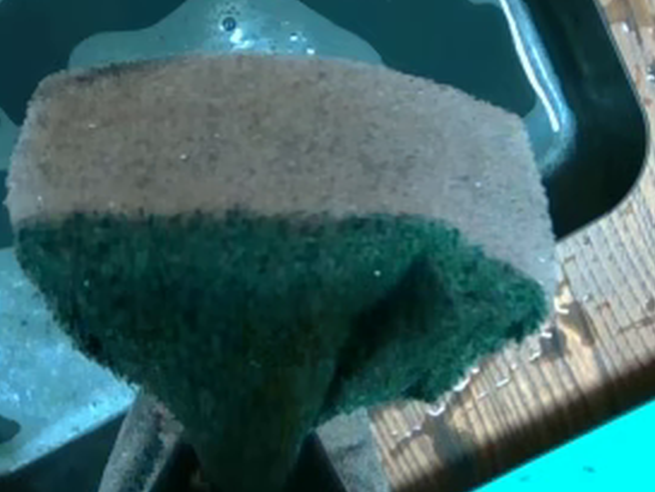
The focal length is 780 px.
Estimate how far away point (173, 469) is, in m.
0.078
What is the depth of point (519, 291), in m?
0.081
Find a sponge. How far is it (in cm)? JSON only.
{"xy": [281, 222], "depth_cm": 7.1}
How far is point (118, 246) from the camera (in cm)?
7.2
